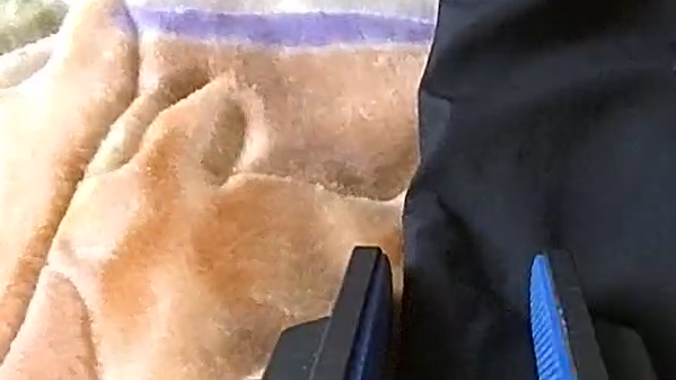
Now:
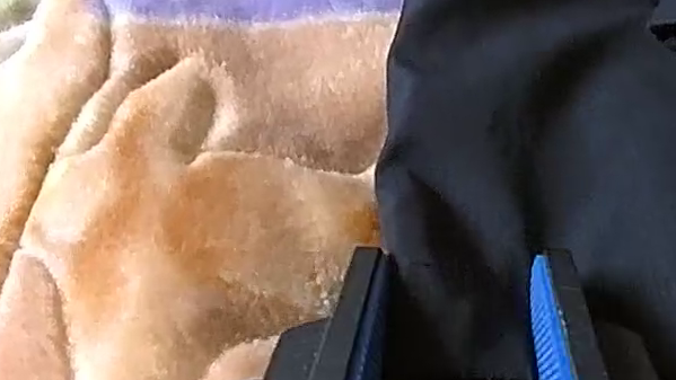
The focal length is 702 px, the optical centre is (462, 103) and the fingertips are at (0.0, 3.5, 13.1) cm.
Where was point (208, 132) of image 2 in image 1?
[239, 154]
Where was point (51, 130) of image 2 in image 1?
[79, 147]
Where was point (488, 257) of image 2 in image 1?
[508, 281]
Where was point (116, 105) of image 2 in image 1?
[146, 124]
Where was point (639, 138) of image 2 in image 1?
[661, 174]
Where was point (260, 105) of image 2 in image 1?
[290, 129]
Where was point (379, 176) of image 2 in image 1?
[408, 203]
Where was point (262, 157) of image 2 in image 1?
[293, 181]
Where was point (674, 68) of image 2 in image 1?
out of view
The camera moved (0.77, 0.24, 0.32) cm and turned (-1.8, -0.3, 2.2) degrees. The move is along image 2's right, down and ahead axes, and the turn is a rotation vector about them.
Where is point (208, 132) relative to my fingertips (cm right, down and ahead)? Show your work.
Match in image 1: (239, 154)
Lens distortion: too large to triangulate
Estimated depth ≈ 14.0 cm
Right of the camera ≈ -5.3 cm
Down from the camera ≈ 0.6 cm
Offset = (right, down, depth) - fingertips = (-5.3, 0.6, 14.0) - (0.0, 3.5, 13.1) = (-5.3, -2.9, 0.9) cm
Would closing now pinch that exact spot? no
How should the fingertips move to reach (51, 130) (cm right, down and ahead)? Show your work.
Match in image 1: (79, 147)
Lens distortion: too large to triangulate
Estimated depth ≈ 13.8 cm
Right of the camera ≈ -9.2 cm
Down from the camera ≈ 0.6 cm
Offset = (right, down, depth) - fingertips = (-9.2, 0.6, 13.8) - (0.0, 3.5, 13.1) = (-9.2, -2.9, 0.7) cm
Would closing now pinch that exact spot? no
